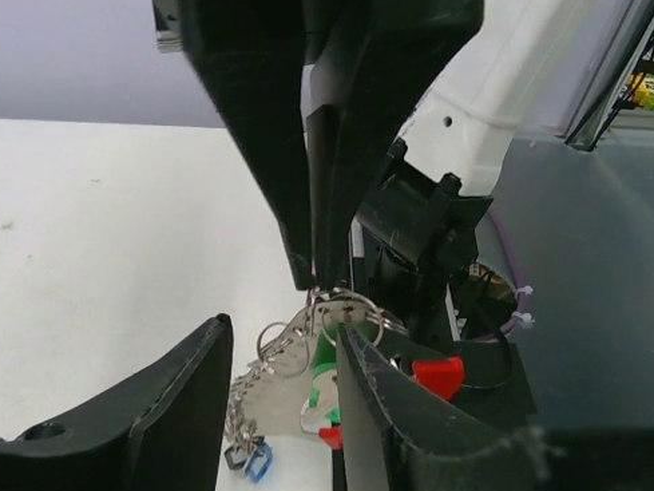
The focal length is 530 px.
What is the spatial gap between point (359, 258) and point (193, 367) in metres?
0.407

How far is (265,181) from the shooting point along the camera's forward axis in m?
0.143

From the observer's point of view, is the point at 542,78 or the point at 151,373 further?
the point at 542,78

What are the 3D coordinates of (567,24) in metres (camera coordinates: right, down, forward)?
(0.140, -0.128, 0.319)

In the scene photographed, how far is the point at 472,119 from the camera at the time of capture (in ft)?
1.128

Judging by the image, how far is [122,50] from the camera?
623 mm

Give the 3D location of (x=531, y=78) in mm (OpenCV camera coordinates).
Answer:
(125, -102, 333)

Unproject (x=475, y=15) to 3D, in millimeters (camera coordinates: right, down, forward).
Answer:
(27, -42, 100)

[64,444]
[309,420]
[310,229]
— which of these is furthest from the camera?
[309,420]

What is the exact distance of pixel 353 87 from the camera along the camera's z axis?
0.386 ft

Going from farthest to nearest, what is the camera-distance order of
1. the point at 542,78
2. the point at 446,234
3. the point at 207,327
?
the point at 446,234 → the point at 542,78 → the point at 207,327

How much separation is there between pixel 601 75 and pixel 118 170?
558mm

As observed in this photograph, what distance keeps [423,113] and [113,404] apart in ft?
1.045

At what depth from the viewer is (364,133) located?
5.27 inches

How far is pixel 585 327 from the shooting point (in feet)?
1.575

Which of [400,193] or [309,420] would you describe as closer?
[309,420]

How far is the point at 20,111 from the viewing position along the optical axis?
673 mm

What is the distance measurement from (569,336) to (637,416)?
8.1 centimetres

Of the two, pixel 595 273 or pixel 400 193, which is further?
pixel 595 273

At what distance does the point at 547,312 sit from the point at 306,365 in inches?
13.80

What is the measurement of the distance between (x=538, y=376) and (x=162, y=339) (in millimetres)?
314

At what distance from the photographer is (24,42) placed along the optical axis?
61.1 cm

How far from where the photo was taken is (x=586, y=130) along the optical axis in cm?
66.3
